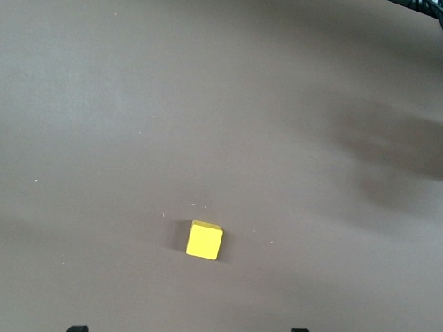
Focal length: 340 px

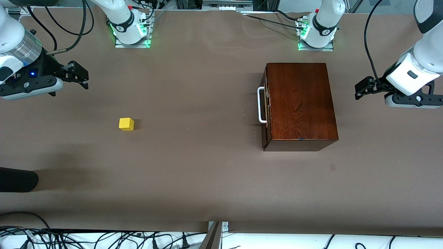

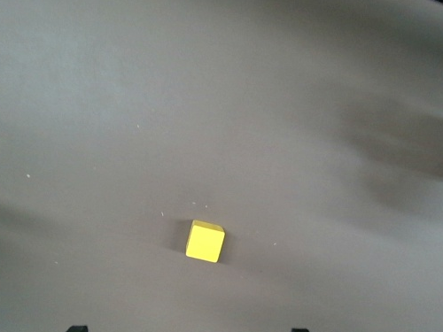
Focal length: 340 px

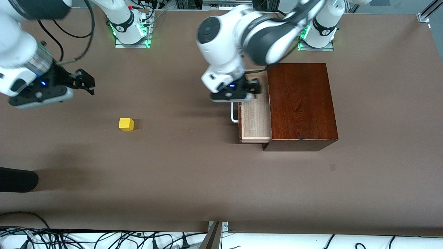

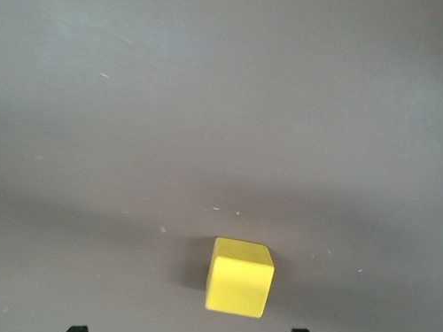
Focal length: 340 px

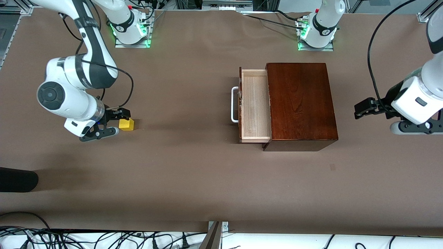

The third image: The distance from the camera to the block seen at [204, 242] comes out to 0.52m.
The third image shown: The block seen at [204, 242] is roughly 0.05m across.
